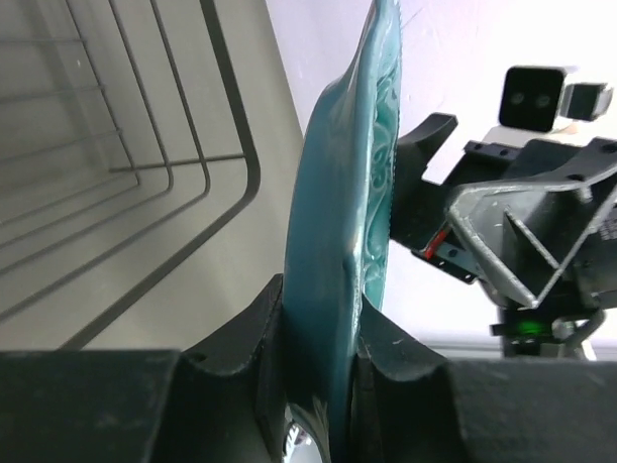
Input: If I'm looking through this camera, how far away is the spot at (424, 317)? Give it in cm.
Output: Roughly 80.0cm from the viewpoint.
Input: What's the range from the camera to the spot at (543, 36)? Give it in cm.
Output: Estimated at 49.5cm.
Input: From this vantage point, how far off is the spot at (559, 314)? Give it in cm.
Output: The spot at (559, 314) sits about 29.5cm away.
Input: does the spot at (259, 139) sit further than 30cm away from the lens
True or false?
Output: True
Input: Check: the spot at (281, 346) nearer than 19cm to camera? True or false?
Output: True
